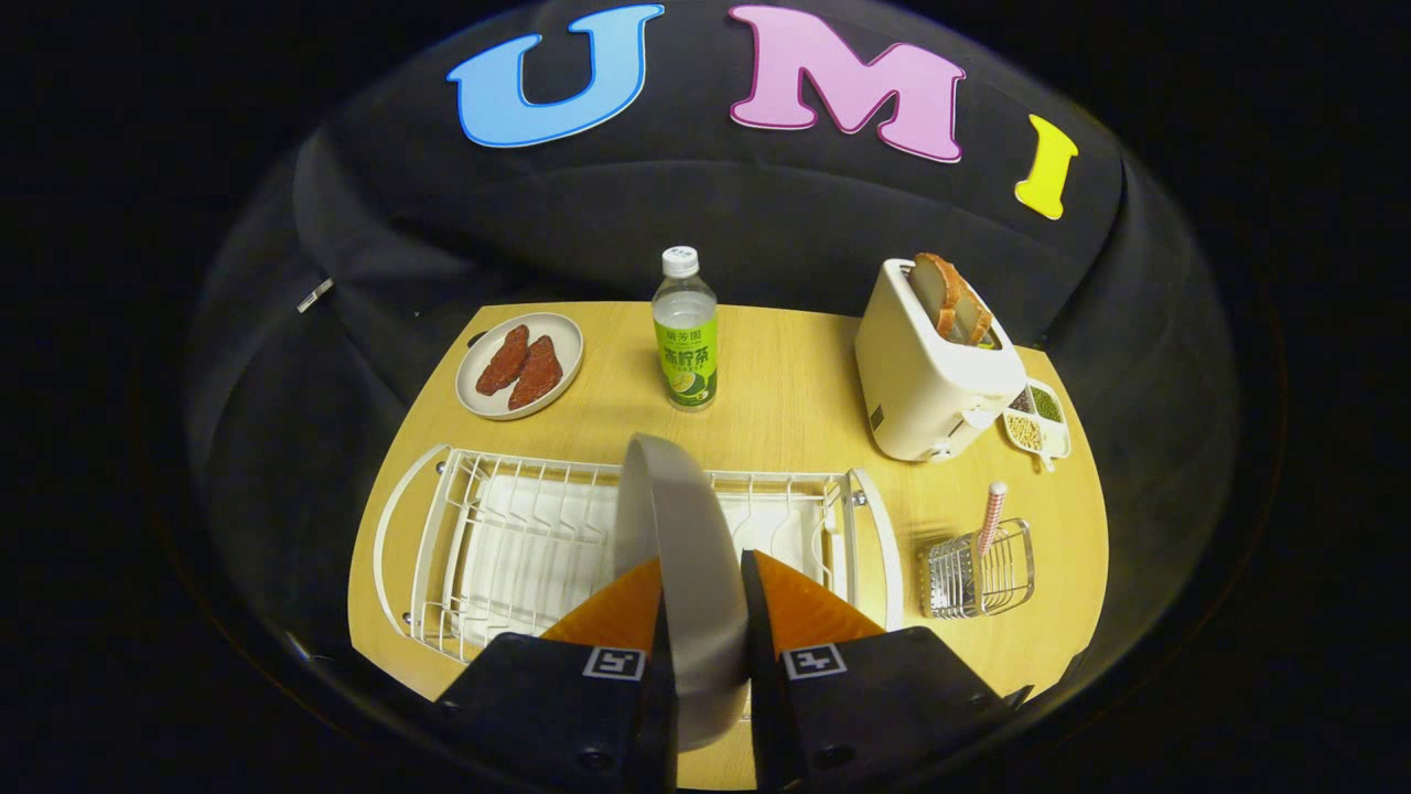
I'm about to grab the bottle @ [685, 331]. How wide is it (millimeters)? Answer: About 56 mm.
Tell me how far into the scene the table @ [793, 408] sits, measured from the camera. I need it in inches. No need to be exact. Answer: About 17 in.
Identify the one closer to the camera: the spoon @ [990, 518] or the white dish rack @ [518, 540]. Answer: The spoon.
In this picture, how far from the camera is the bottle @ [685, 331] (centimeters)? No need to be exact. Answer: About 31 cm.
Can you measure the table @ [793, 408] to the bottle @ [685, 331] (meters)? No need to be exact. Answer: About 0.19 m.
